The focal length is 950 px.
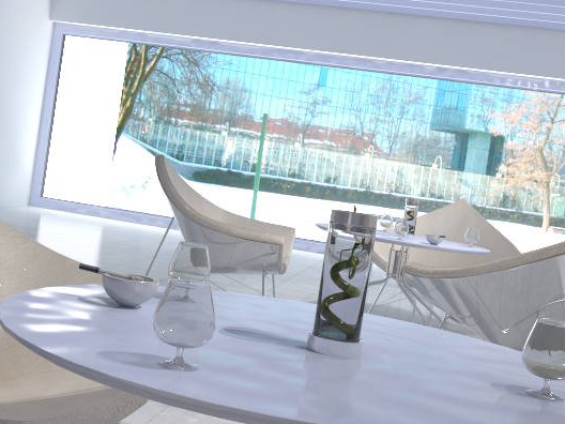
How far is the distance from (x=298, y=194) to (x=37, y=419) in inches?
387

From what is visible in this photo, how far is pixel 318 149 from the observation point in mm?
11265

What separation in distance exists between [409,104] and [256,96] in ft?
5.92

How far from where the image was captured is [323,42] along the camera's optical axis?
9.45 m

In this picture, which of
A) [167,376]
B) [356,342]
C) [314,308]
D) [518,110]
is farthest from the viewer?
[518,110]

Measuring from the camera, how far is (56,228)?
800 centimetres

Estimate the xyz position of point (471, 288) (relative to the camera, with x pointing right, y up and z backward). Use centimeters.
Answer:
(69, -28, -357)

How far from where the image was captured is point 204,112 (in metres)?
11.5

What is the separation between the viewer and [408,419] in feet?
3.14

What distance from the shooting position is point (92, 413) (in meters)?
1.63

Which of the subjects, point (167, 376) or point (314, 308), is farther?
point (314, 308)

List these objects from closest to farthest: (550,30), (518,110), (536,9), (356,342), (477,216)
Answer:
(356,342), (477,216), (536,9), (550,30), (518,110)

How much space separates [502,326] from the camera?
3.61 m

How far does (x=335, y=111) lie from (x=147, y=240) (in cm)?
379

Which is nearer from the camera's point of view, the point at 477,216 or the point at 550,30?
the point at 477,216

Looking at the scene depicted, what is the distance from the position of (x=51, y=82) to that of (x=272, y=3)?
2.54 metres

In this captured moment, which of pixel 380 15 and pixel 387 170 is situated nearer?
pixel 380 15

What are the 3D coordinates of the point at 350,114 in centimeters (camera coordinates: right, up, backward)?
(79, 115, -1119)

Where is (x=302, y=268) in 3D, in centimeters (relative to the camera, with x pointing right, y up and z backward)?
(16, -46, -785)

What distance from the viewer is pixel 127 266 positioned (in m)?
6.19

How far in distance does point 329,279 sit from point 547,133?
10.1m

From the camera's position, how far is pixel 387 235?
180 inches

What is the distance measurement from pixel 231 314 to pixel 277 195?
9.92 meters
